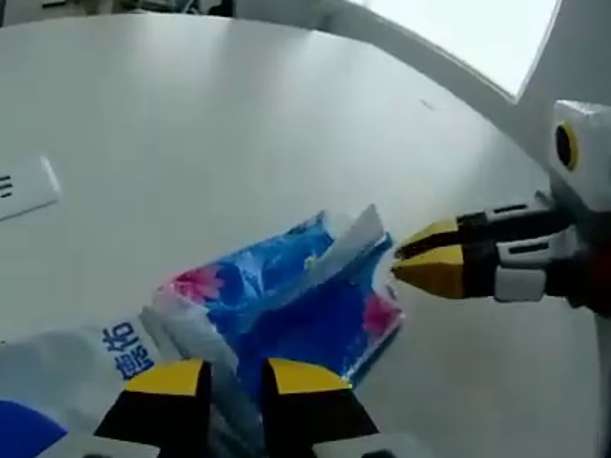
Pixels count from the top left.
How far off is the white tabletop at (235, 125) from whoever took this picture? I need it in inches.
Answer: 11.9
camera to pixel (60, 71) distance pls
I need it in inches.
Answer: 11.3
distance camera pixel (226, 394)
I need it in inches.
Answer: 5.0
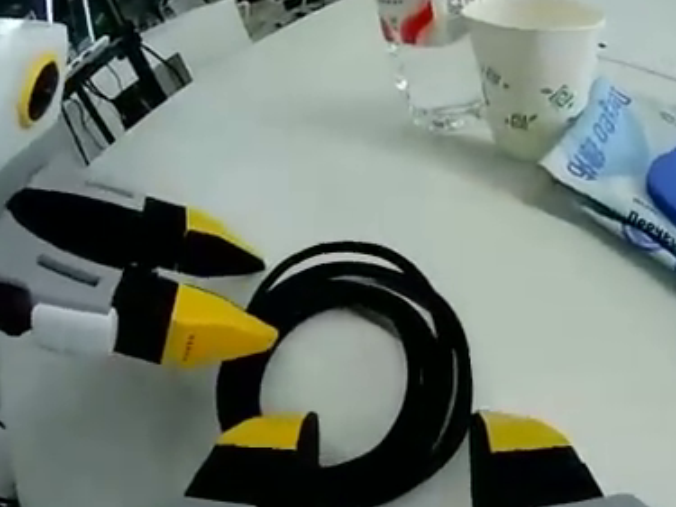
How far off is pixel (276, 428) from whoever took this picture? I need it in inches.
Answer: 3.9
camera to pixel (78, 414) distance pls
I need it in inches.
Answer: 7.5
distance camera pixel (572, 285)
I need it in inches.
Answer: 5.8
